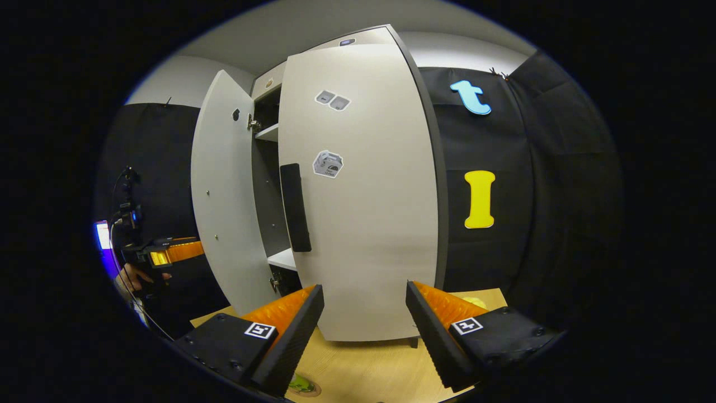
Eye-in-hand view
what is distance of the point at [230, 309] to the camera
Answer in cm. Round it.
roughly 55 centimetres

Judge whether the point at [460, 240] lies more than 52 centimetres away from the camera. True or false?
true

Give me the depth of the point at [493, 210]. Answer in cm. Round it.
roughly 70 centimetres

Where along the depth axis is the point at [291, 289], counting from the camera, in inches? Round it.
roughly 22 inches

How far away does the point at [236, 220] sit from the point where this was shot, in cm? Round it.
roughly 41 centimetres

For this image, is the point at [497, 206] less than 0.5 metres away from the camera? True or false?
false

